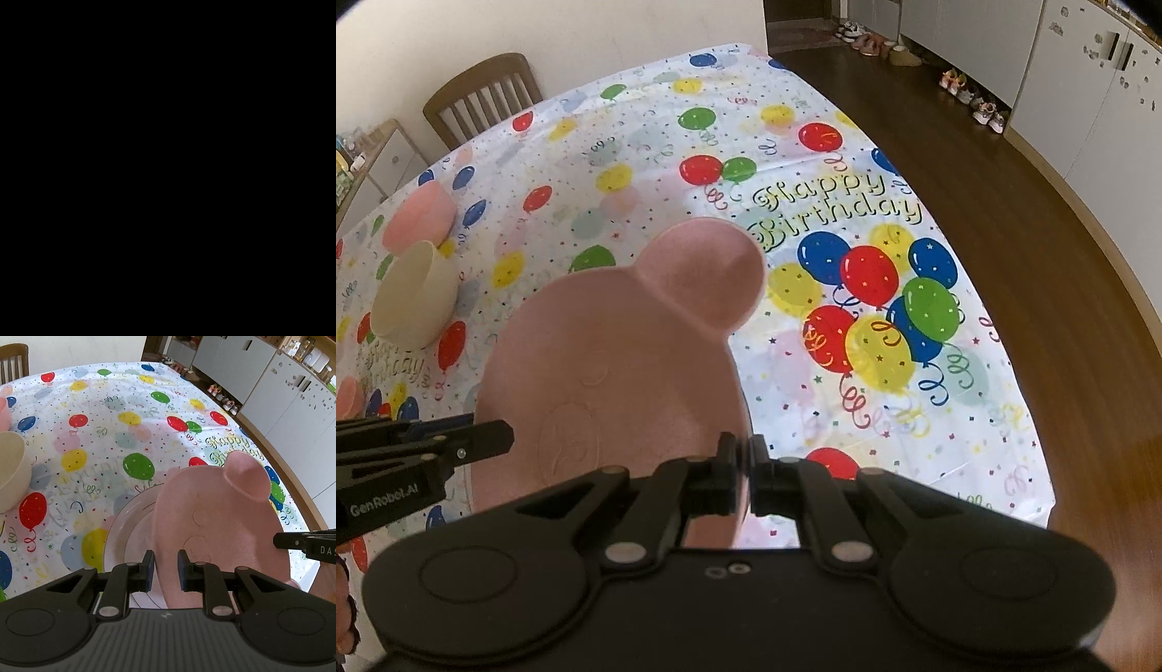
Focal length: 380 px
- The spot at pixel (852, 300) is how far from the camera? In inches, please. Format: JSON
- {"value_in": 10.6}
- Identify the one closer to the camera: the spot at pixel (507, 189) or the plate at (625, 362). Format: JSON
- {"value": "plate at (625, 362)"}
- Distance from camera: which is greater, the cream bowl at (414, 300) or the spot at pixel (919, 55)? Format: JSON
- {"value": "spot at pixel (919, 55)"}
- Measure how far the spot at pixel (660, 535) and the spot at pixel (852, 300) are from each other. In inches, please. Format: JSON
- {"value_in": 9.4}
- Say which is nearer to the lens: the spot at pixel (930, 81) or the spot at pixel (607, 356). Format: JSON
- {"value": "spot at pixel (607, 356)"}
